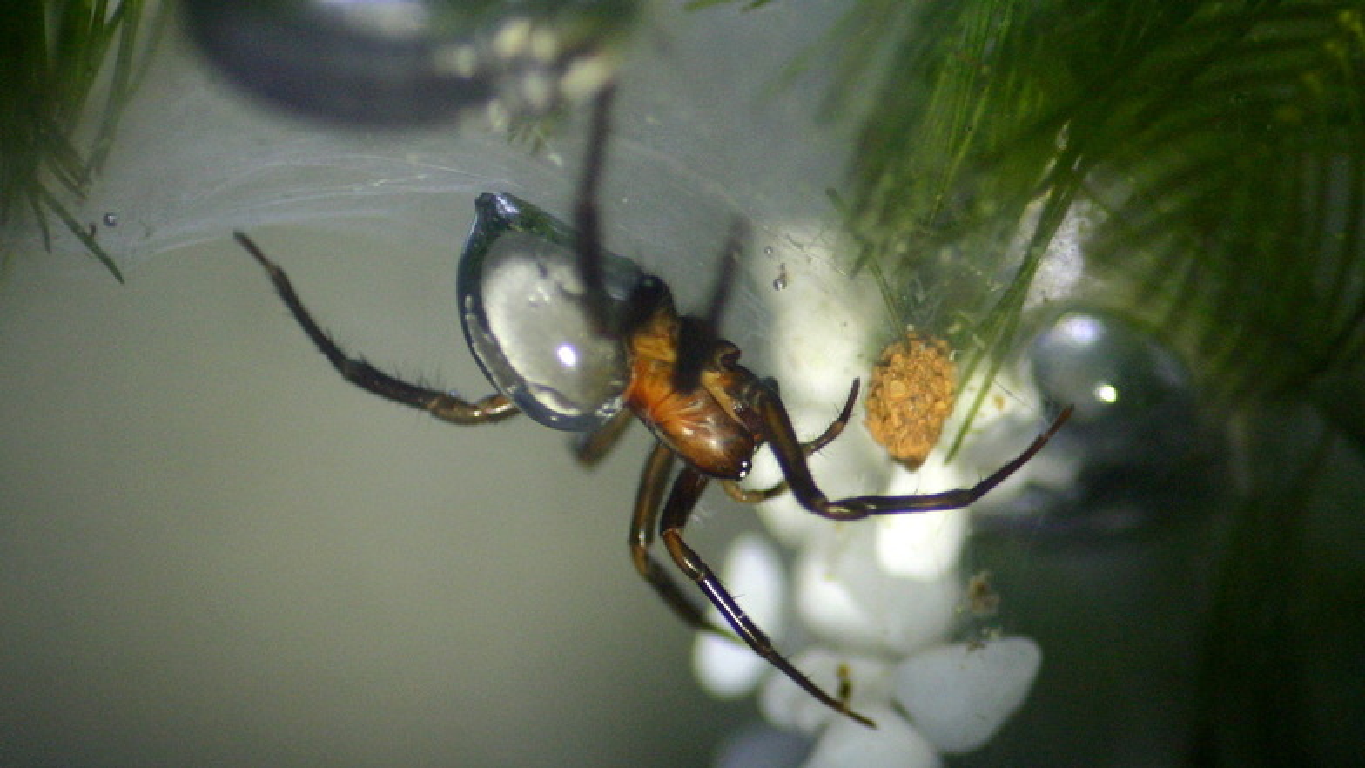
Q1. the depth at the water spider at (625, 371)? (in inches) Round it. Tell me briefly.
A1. The camera sees the water spider at (625, 371) at a depth of 2 inches.

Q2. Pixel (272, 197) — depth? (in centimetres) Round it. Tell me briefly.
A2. The camera sees pixel (272, 197) at a depth of 5 centimetres.

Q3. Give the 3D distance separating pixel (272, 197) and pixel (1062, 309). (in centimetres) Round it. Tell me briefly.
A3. In the real scene, pixel (272, 197) and pixel (1062, 309) are separated by 3 centimetres, point to point.

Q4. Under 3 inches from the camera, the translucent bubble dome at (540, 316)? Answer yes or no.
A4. Yes.

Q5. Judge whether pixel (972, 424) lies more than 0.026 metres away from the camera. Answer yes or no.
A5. Yes.

